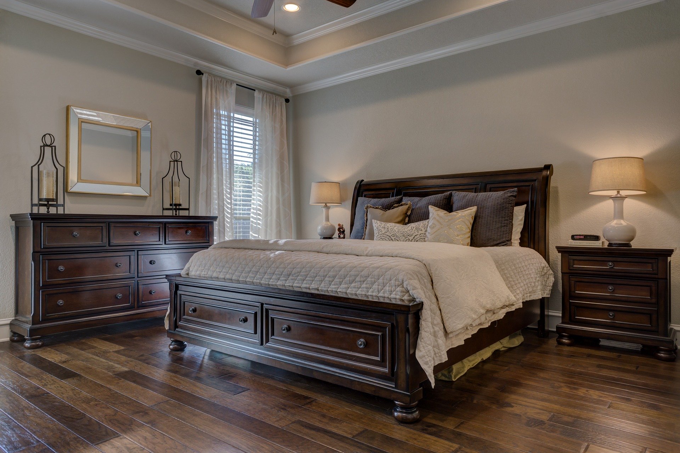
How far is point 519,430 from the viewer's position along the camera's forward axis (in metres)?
1.82

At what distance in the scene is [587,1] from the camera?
3.41 m

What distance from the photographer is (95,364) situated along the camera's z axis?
2758 millimetres

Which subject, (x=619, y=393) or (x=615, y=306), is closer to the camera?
(x=619, y=393)

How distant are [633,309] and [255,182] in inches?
153

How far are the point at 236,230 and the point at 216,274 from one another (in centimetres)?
225

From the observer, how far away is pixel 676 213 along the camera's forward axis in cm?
321

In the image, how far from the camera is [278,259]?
2.56m

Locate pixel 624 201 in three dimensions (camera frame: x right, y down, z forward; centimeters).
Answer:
(220, -19, 342)

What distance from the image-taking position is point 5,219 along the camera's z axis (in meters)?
3.37

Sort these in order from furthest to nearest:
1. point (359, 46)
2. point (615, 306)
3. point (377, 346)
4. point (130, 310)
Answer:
point (359, 46)
point (130, 310)
point (615, 306)
point (377, 346)

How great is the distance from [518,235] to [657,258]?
967mm

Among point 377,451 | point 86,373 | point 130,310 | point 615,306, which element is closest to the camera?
point 377,451

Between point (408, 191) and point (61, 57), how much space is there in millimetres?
3277

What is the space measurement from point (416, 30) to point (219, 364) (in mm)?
3214

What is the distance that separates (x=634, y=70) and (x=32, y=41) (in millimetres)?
4699

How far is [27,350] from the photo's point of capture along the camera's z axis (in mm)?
3096

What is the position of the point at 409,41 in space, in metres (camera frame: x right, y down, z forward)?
(0.66, -1.75, 4.20)

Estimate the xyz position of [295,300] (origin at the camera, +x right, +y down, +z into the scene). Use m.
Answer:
(-0.24, 0.40, 2.40)

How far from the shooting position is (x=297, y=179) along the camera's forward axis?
567 cm

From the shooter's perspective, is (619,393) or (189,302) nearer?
(619,393)

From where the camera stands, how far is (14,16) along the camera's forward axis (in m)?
3.43

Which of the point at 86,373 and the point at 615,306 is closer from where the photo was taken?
the point at 86,373
